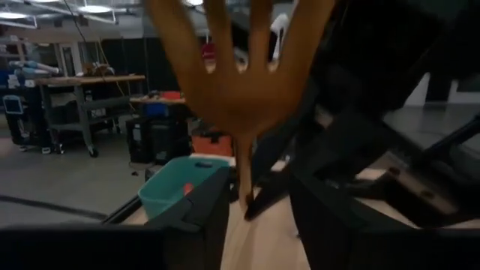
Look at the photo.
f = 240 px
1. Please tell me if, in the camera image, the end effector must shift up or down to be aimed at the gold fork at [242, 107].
Up, as the camera sees it.
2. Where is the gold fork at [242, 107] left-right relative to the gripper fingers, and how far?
Roughly 1.0 cm to the left for the gold fork at [242, 107].
